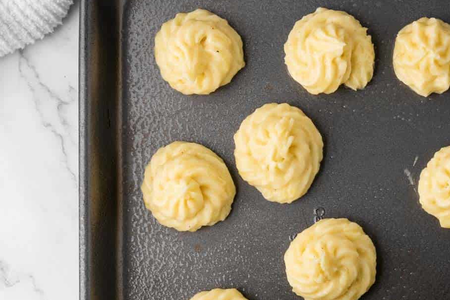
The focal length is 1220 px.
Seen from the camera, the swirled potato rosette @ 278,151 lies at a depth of 63.5 cm.
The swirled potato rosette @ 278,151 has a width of 4.7 cm.
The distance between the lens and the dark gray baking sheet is 66.1 cm.
